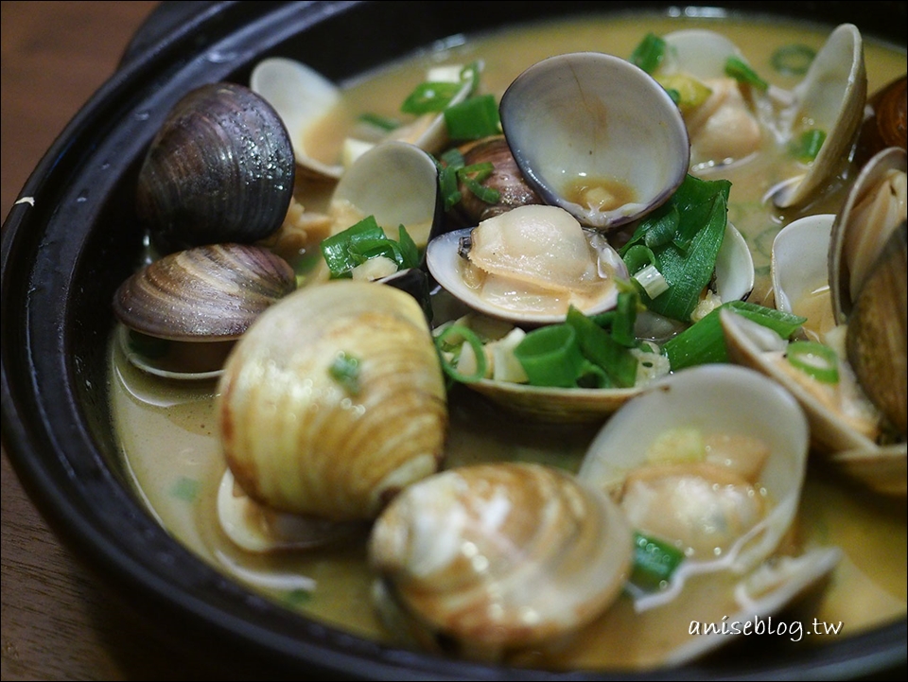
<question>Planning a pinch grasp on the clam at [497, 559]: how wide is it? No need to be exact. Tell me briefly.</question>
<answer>roughly 39 millimeters</answer>
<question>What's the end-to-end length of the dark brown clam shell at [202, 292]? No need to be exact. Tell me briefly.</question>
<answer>35 millimeters.</answer>
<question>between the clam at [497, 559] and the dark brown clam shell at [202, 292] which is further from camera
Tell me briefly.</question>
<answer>Looks like the dark brown clam shell.</answer>
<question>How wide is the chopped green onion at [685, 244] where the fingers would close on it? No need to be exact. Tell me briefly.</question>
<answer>Looks like 16 millimeters.</answer>
